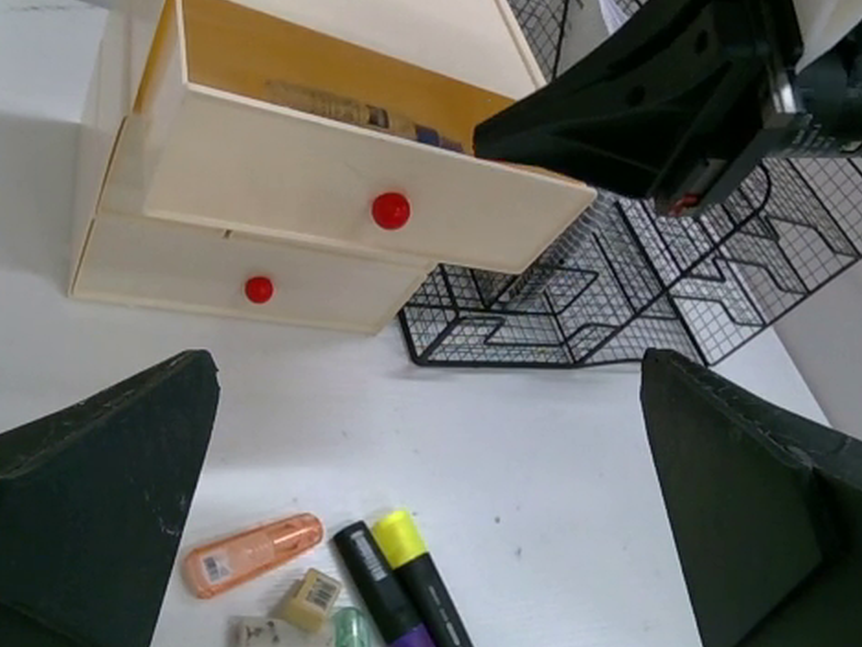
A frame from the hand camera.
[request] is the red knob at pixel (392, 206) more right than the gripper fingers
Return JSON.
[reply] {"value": false}
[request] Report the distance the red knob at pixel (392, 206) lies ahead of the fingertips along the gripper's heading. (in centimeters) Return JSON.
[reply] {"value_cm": 17.1}
